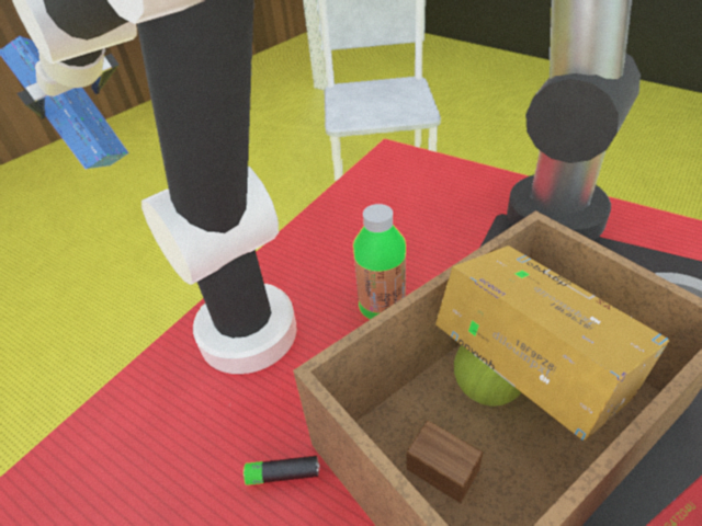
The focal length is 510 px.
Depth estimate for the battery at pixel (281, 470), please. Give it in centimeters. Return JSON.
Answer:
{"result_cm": 45.2}
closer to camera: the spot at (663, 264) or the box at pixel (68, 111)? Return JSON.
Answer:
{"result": "spot at (663, 264)"}
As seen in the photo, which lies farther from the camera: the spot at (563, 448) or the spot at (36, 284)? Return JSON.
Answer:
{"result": "spot at (36, 284)"}
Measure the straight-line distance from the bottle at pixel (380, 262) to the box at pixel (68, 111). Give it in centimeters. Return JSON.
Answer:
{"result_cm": 54.3}
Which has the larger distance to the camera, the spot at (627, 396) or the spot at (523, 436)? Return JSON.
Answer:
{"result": "spot at (523, 436)"}
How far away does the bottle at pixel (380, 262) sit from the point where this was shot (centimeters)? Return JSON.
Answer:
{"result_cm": 52.8}
